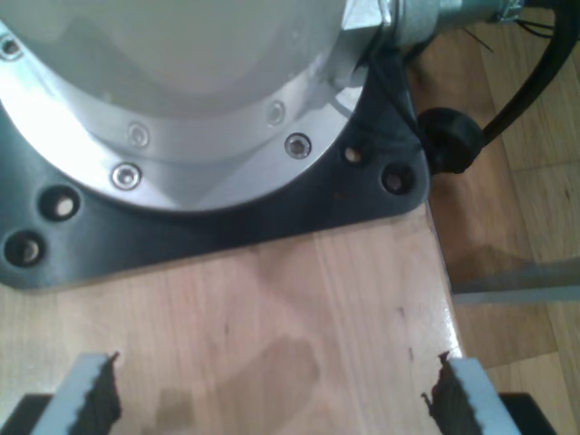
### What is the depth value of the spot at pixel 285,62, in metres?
0.127 metres

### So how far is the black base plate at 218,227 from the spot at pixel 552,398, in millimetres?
966 millimetres

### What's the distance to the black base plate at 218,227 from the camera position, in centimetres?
18.1 centimetres

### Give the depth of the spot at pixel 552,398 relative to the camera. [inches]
38.0 inches

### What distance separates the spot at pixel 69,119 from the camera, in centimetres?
16.9 centimetres

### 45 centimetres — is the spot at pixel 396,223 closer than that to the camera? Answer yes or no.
Yes

